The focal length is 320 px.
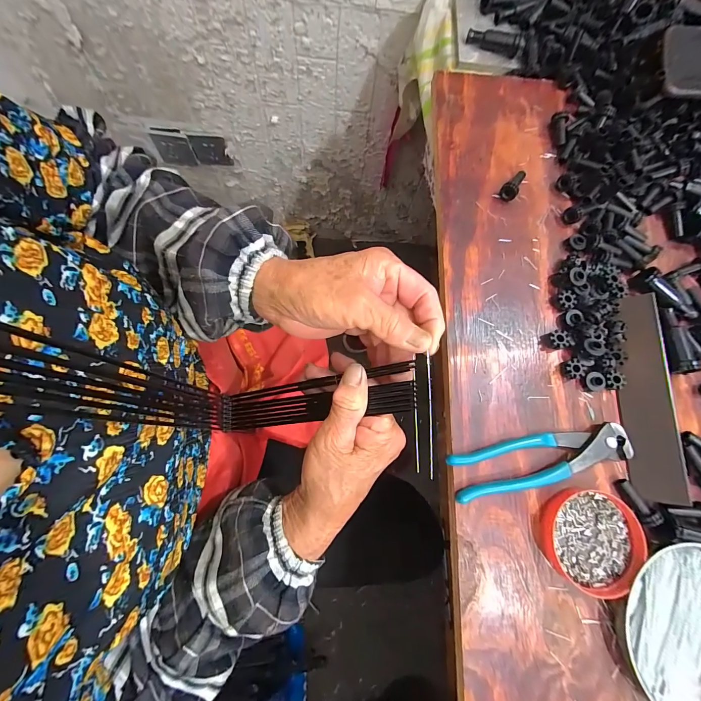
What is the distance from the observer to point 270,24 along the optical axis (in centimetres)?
55.6

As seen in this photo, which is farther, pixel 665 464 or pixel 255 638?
pixel 665 464

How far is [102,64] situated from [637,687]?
115.4 centimetres

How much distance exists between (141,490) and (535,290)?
382 mm

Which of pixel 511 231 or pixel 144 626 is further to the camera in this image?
pixel 511 231

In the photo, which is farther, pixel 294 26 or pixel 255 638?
pixel 294 26

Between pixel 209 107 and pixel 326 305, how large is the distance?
2.549ft

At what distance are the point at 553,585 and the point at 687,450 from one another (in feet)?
0.600

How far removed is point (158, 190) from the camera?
239 millimetres

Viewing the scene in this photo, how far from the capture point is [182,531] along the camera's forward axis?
25.1cm

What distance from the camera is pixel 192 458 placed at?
0.894ft

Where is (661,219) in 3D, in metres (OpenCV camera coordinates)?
(0.347, -0.146, 0.361)

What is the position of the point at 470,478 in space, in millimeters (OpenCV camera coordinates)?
(107, 114, 289)

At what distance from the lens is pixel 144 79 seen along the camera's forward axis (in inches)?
25.96

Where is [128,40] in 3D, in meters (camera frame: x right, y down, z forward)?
(-0.405, -0.566, 0.590)

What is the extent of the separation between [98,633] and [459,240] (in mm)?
402

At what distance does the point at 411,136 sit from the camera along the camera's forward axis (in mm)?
757

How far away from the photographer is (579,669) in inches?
10.33

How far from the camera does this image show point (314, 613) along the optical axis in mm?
917

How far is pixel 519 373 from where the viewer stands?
317mm

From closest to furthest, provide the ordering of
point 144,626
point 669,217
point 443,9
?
1. point 144,626
2. point 669,217
3. point 443,9

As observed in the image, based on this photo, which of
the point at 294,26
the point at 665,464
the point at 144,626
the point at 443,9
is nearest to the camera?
the point at 144,626

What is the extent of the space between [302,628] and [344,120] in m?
1.319
